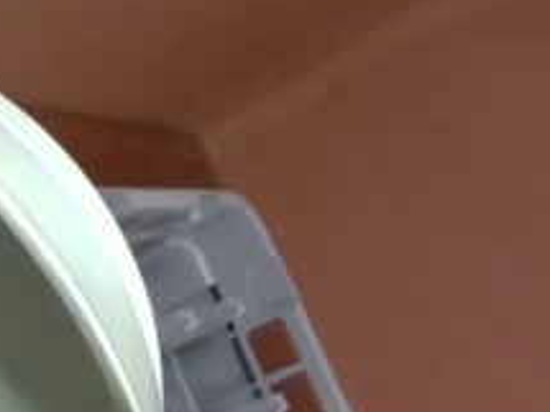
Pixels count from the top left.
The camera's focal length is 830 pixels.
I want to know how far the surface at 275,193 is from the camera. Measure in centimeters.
67.7
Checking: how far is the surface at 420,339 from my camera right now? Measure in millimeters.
630
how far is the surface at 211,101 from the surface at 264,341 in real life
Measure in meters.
0.230
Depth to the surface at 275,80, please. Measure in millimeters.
657
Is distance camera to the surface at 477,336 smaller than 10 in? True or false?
False
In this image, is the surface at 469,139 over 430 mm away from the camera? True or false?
True
